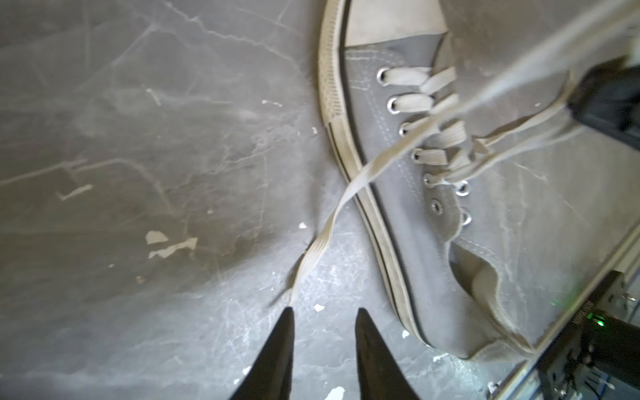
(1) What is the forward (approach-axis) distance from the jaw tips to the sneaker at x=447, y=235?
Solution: Along the gripper's pointing direction, the sneaker at x=447, y=235 lies ahead of the fingertips by 4.1 cm.
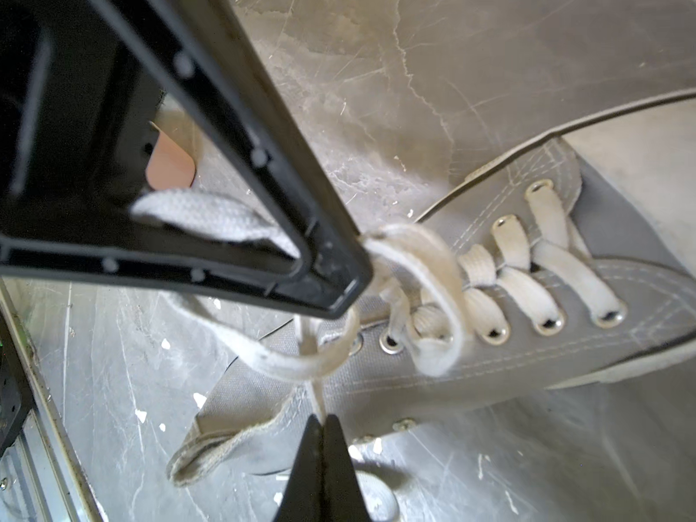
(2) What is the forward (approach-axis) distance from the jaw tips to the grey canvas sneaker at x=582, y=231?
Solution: Along the gripper's pointing direction, the grey canvas sneaker at x=582, y=231 lies ahead of the fingertips by 3.2 cm.
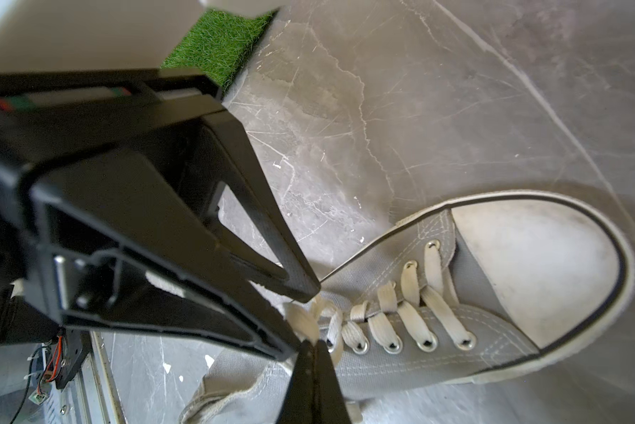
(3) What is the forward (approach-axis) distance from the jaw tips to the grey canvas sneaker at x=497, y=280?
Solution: Along the gripper's pointing direction, the grey canvas sneaker at x=497, y=280 lies ahead of the fingertips by 2.7 cm.
